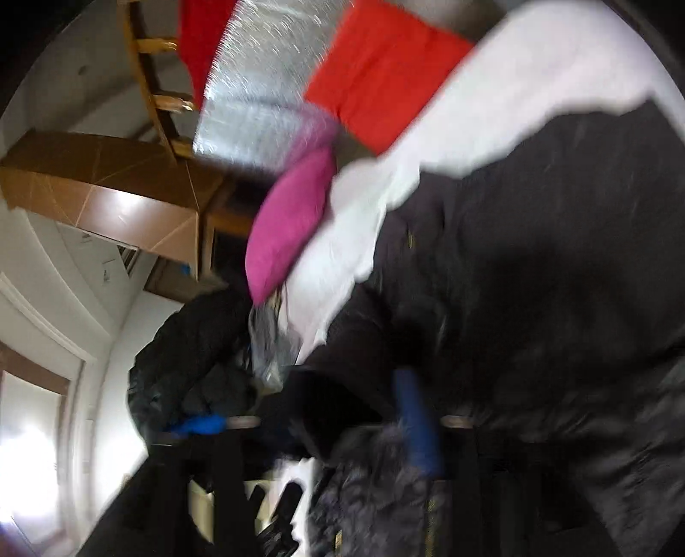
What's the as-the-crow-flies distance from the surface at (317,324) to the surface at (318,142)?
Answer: ~26.0 inches
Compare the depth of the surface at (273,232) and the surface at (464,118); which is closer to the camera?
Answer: The surface at (464,118)
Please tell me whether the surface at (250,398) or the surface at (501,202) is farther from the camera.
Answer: The surface at (250,398)
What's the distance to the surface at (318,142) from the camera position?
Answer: ~33.2 inches
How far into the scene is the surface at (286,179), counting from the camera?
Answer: ~27.6 inches
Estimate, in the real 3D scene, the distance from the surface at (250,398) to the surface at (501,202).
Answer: ~31.9 inches
